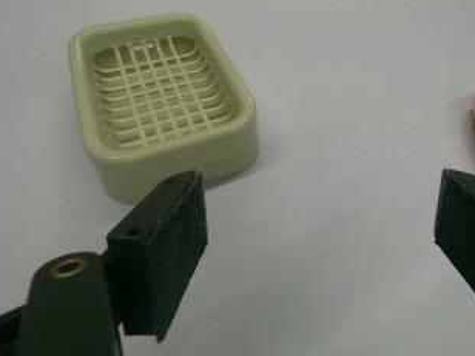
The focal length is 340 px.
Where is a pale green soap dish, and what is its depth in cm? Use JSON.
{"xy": [165, 104], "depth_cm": 19.4}
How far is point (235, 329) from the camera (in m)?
0.14
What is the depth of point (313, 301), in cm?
14.7
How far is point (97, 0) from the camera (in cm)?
29.2
